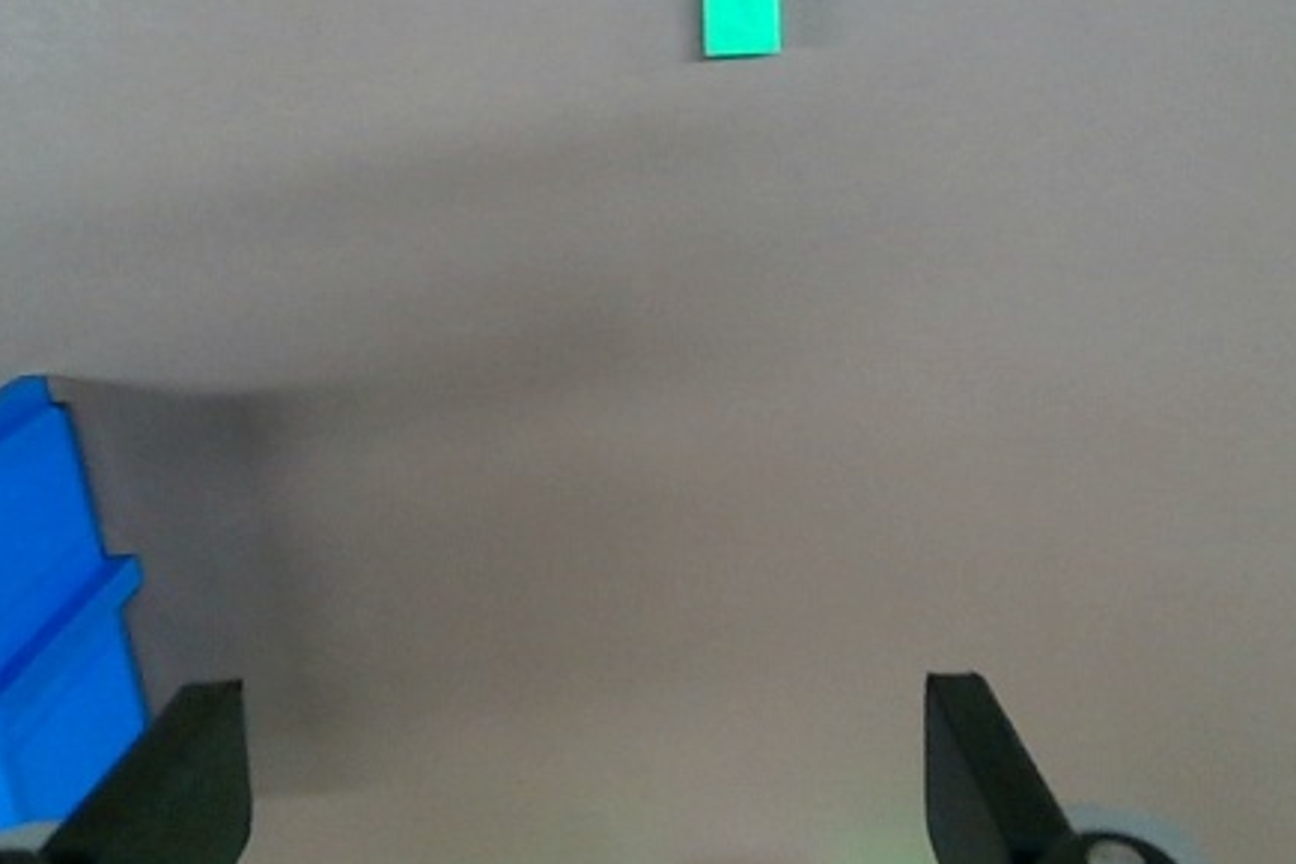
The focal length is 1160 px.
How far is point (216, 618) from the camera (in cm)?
68.3
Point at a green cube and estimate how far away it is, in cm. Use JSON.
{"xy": [737, 4], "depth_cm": 54.4}
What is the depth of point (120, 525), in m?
0.669
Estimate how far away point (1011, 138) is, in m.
0.585
